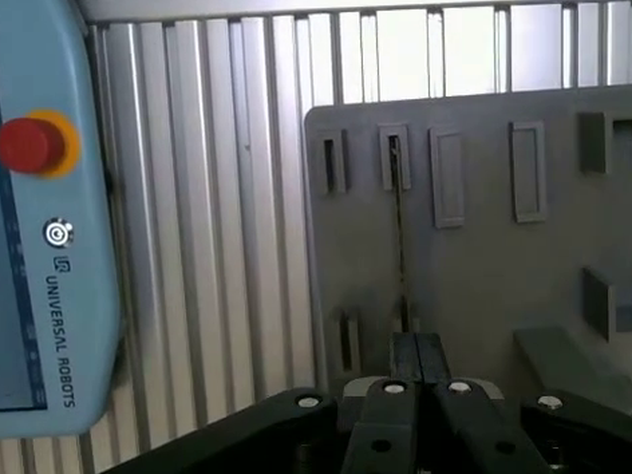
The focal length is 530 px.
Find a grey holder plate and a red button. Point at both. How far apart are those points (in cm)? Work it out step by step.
Grey holder plate: pixel (532, 188), depth ≈ 30.6 cm
Red button: pixel (30, 145), depth ≈ 26.4 cm
Offset across the image ≈ 26.7 cm
Depth offset = 30.6 − 26.4 = 4.2 cm
Distance = √(offset across the image² + depth offset²) = √(26.7² + 4.2²) = 27.0 cm
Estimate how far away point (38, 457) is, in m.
0.35
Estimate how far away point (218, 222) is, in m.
0.33
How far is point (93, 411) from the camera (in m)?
0.30
